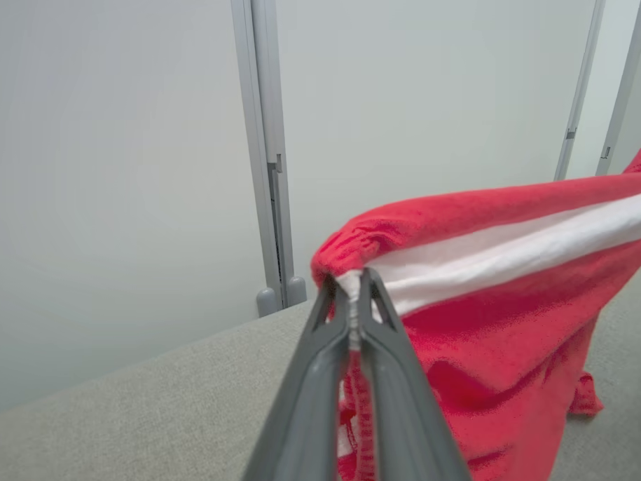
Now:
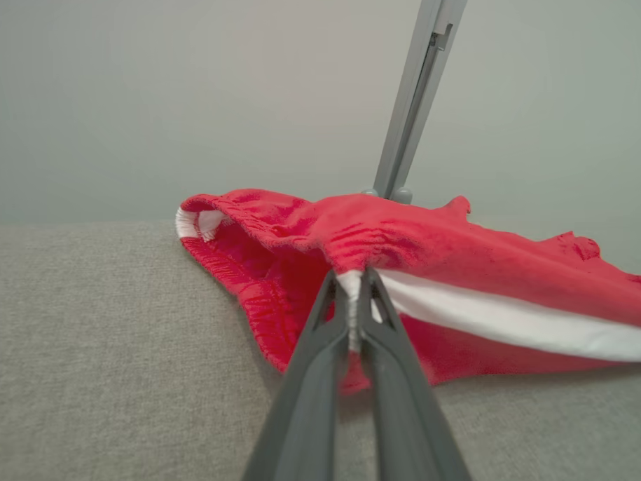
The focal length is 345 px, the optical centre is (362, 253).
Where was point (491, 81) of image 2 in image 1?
[330, 178]
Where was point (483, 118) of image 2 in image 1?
[337, 205]
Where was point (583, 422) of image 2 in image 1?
hidden
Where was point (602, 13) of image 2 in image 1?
[391, 108]
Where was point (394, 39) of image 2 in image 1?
[237, 177]
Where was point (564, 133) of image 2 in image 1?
[407, 192]
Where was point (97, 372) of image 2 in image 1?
out of view
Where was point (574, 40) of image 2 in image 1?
[380, 131]
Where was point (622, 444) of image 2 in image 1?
hidden
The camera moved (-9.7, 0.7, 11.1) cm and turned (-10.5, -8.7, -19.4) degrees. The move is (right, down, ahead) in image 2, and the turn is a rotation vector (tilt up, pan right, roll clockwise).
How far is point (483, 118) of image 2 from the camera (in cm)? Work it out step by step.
Match in image 1: (337, 205)
Lens distortion: small
Corrected for the turn = (337, 205) rotated by (10.5, 8.7, 19.4) degrees = (418, 142)
Parallax in x = 418 - 483 = -65 px
Pixels from centre = 418 - 362 = 56 px
Depth = (focal length * move right - pixels from centre * move ahead) / parallax = (345 * (-9.7) - 56 * 11.1) / (-65) = (-3346.5 - 621.6) / (-65) = -3968.1 / (-65) = 61.0 cm
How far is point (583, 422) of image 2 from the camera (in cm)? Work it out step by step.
Match in image 1: hidden, so can't triangulate
Depth ~ 17.0 cm
